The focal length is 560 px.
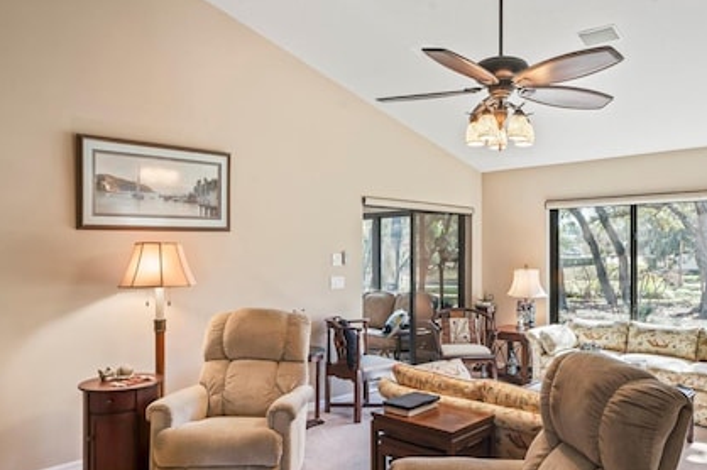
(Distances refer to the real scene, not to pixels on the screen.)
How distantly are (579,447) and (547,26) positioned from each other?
286 cm

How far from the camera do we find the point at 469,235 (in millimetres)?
6907

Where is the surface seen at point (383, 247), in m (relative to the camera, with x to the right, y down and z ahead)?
(0.40, 0.17, 7.13)

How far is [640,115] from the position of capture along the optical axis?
4703 millimetres

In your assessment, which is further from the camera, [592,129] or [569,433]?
[592,129]

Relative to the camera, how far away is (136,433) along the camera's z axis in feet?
11.5

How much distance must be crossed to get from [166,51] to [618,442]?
13.3ft

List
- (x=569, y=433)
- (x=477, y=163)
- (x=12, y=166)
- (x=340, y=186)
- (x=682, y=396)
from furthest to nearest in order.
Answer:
1. (x=477, y=163)
2. (x=340, y=186)
3. (x=12, y=166)
4. (x=569, y=433)
5. (x=682, y=396)

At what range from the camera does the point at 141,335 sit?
430 centimetres

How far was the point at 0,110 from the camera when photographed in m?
3.76

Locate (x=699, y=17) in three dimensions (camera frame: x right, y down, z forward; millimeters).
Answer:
(2149, -1354, 3283)

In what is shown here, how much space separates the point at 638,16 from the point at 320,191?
300 cm

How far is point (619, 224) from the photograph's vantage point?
230 inches

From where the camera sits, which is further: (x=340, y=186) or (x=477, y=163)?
(x=477, y=163)

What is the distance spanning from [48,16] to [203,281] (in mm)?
2033

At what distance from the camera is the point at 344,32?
4.52m

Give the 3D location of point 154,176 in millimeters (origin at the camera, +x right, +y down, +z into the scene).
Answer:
(-1426, -421, 4368)

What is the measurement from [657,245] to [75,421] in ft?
17.6

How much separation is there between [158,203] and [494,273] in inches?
161

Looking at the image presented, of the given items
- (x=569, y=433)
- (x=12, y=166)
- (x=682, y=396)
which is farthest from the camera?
(x=12, y=166)

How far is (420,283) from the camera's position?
21.2 ft

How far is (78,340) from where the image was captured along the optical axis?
4.05m
